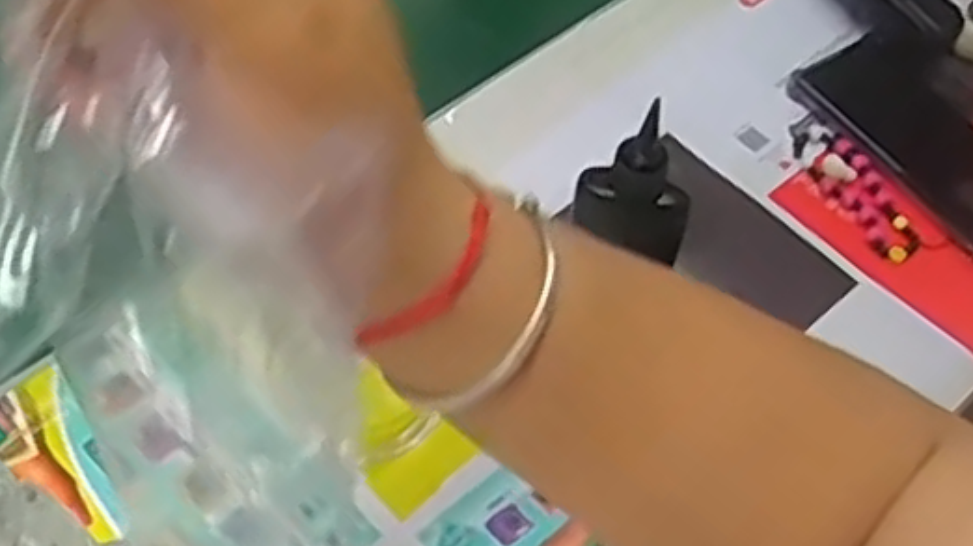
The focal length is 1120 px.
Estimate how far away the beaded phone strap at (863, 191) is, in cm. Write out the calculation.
Opposite edges: (794, 124), (916, 253)
Real span ≈ 10.5 cm
Span in the image = √((916 - 794)² + (253 - 124)²) = 178 px
Depth = focal length · real span / span in the image = 1120 · 10.5 / 178 = 66.1 cm
